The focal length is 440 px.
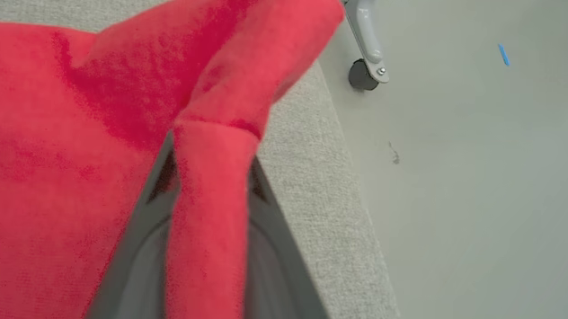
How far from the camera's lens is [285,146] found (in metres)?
0.257

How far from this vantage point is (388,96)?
3.358 feet

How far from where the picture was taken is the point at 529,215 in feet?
3.438

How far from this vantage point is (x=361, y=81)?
0.957m

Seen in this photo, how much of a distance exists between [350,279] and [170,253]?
18.5 centimetres

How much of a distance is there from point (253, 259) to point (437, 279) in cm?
84.3

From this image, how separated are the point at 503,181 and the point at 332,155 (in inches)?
35.31

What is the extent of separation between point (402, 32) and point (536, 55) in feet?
1.677

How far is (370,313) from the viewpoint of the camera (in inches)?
9.49

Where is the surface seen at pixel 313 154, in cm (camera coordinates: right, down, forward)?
(1.6, -0.4, 26.9)

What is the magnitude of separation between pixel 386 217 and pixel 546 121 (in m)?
0.666

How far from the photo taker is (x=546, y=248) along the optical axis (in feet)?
3.356

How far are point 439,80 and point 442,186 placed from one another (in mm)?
308

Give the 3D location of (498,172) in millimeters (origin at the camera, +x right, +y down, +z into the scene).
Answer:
(450, 21, 1072)

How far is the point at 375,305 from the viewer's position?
0.802ft

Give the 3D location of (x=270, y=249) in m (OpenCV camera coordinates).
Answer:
(-0.002, 0.014, 0.072)

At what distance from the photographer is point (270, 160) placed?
0.808 ft

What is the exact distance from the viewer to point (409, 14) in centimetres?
123.4
